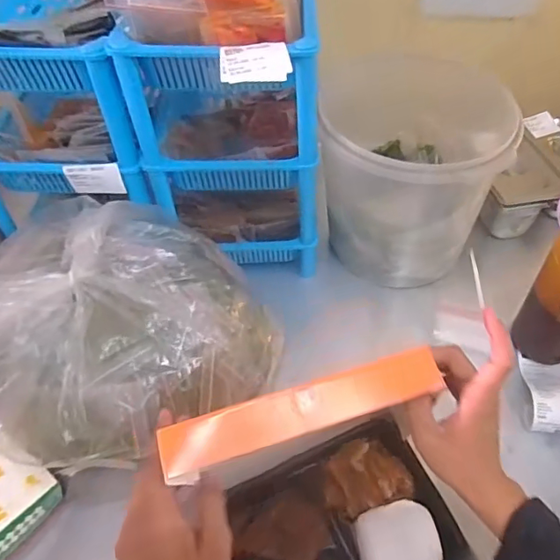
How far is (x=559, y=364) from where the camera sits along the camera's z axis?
2.086ft

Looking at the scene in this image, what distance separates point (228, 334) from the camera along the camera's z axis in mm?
516

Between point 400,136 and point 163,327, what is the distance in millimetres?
473

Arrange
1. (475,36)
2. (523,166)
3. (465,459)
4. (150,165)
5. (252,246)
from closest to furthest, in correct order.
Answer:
1. (465,459)
2. (150,165)
3. (252,246)
4. (523,166)
5. (475,36)

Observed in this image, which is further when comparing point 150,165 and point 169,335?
point 150,165

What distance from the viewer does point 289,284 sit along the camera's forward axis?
2.423ft

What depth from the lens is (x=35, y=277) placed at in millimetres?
536

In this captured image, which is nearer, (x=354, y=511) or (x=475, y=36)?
(x=354, y=511)

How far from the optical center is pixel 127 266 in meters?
0.534

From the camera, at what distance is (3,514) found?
1.721ft

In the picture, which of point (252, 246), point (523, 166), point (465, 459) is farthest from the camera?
point (523, 166)

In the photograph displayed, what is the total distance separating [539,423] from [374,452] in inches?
7.54

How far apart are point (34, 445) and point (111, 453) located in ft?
0.213

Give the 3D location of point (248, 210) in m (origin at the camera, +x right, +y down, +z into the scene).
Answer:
(-0.038, -0.092, 0.688)

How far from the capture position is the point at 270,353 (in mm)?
578

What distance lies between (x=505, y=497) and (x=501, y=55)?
77.6 centimetres

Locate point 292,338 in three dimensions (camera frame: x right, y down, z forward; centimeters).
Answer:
(1.9, 7.8, 70.3)

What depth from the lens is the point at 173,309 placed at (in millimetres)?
507

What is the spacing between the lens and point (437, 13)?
84.6 cm

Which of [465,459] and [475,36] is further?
[475,36]

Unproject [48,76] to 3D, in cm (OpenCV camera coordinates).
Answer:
(-23.4, -21.1, 56.5)

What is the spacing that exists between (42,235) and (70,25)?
0.216m

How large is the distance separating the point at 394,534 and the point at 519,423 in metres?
0.212
